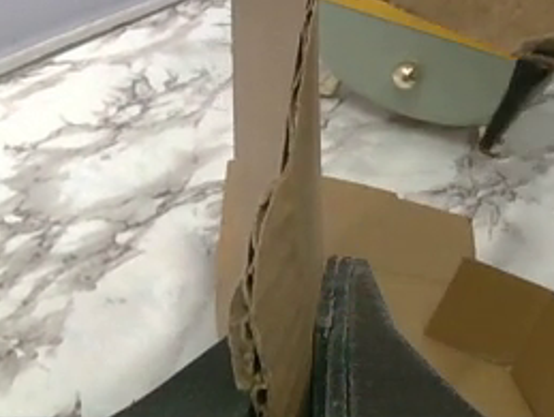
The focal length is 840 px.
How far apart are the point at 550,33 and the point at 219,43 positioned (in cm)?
72.1

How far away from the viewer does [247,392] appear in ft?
0.290

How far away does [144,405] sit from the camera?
0.087m

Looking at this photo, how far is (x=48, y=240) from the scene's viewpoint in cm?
55.2

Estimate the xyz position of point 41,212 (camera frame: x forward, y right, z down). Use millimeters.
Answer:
(573, -154, 2)

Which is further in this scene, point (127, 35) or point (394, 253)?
point (127, 35)

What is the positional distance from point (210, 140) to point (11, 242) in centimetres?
17.9

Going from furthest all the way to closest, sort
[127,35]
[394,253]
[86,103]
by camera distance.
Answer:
[127,35], [86,103], [394,253]

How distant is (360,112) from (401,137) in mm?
47

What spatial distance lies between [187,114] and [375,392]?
0.613 meters

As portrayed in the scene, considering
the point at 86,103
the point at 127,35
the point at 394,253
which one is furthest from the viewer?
the point at 127,35

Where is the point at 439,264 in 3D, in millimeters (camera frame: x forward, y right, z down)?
(537, 106, 36)

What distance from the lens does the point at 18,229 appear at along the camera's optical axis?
0.557 meters

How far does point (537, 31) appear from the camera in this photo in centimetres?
8.7

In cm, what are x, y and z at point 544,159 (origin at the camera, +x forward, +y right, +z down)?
(68.3, 22.4, -4.1)

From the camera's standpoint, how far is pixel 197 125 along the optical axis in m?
0.676

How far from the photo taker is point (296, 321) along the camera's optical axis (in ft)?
0.347

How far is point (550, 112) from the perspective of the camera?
0.748m

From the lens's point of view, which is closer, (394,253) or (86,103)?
(394,253)

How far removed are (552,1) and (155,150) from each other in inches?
22.45

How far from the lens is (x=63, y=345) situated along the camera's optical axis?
0.483 meters
